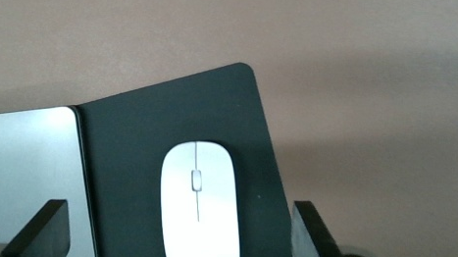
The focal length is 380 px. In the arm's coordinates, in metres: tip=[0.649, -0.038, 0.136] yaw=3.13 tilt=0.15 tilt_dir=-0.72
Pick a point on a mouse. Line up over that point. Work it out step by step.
Mouse: at (198, 212)
Where the gripper would land: (209, 161)
Offset right in the image ≈ -0.010 m
Offset up in the image ≈ -0.037 m
Image right, in the arm's axes = (cos(yaw), sin(yaw)) = (cos(3.13), sin(3.13)) = (-1.000, 0.012)
Image up, in the arm's axes = (-sin(yaw), cos(yaw)) = (-0.012, -1.000)
Move = offset right × image right + offset up × image up = -0.010 × (-1.000, 0.012) + (-0.037) × (-0.012, -1.000) = (0.010, 0.037) m
Target = tip + move = (0.649, -0.038) + (0.010, 0.037) = (0.659, -0.001) m
Length of the move = √(0.010² + 0.037²) = 0.038 m
Lined up to begin with (within 0.02 m)? 0.038 ≥ 0.02, so no
